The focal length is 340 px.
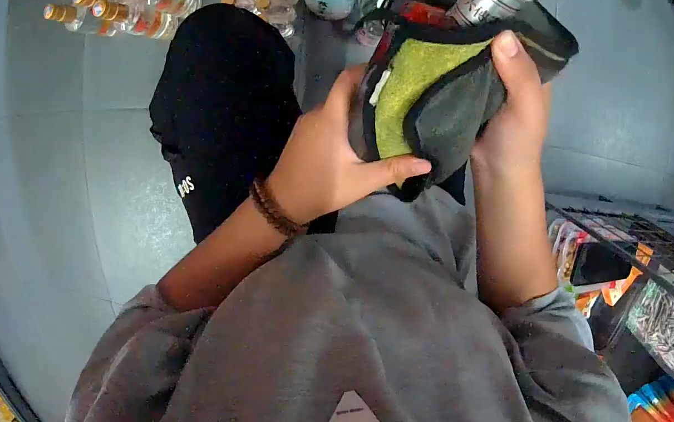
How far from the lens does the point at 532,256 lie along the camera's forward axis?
0.886 feet

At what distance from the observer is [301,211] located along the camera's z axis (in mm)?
268

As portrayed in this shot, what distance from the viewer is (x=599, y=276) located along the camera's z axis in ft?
1.74

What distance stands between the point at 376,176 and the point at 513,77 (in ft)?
0.41

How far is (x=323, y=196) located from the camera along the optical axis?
262mm

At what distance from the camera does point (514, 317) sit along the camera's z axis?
28.3cm

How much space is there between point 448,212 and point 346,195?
23.9 cm

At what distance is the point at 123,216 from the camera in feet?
2.68

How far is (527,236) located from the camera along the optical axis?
0.850 feet

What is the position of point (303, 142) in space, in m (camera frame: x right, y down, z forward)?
(-0.026, -0.052, 0.259)

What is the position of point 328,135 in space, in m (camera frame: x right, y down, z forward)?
(-0.006, -0.055, 0.248)

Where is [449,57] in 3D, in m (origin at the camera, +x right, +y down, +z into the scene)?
(0.055, -0.075, 0.150)

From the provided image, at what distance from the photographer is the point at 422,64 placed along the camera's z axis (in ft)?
0.51

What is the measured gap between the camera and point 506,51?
15.1 cm
